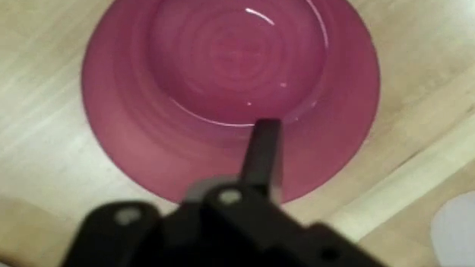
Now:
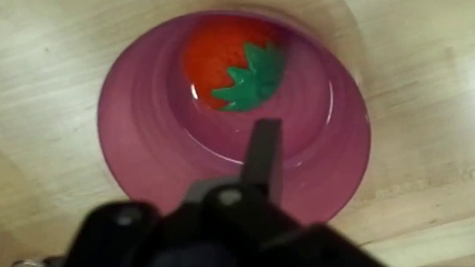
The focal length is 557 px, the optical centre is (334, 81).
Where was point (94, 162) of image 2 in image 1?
[113, 176]
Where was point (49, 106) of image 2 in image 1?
[46, 137]
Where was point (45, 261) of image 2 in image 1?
out of view
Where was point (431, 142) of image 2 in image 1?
[438, 30]
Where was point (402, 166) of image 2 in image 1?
[418, 66]
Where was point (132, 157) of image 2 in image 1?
[146, 152]
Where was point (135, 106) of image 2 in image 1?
[129, 102]
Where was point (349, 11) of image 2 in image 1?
out of view
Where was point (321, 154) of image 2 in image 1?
[333, 82]
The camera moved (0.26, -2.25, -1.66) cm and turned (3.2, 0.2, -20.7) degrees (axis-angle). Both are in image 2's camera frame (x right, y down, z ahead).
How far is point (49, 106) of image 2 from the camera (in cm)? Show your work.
Match in image 1: (46, 137)
Lens distortion: small
Without the rotation = (46, 137) rotated by (-3.2, -0.2, 20.7) degrees = (36, 62)
Shift in y = 62 - 106 = -44 px
Pixels from centre = 62 - 81 = -19 px
Depth = (focal length · move down - pixels from centre · move ahead) / shift = (557 · (-2.25) - (-19) · (-1.66)) / (-44) = (-1253.25 - 31.54) / (-44) = -1284.79 / (-44) = 29.2 cm
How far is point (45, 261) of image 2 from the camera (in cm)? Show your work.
Match in image 1: out of view, so can't triangulate
Estimated depth ≈ 33.6 cm
